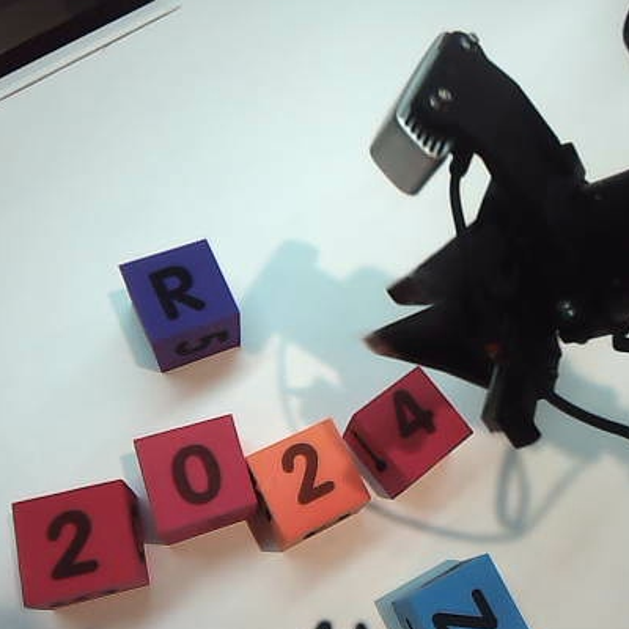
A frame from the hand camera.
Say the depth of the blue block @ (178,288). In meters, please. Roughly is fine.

About 0.40 m.

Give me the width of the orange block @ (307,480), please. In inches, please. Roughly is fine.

About 2 in.

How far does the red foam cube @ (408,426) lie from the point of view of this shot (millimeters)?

About 401 mm.

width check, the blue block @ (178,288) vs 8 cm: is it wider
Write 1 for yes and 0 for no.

0

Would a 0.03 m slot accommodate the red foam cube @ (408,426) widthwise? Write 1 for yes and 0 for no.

0

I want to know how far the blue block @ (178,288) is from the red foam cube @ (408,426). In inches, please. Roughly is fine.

About 6 in.

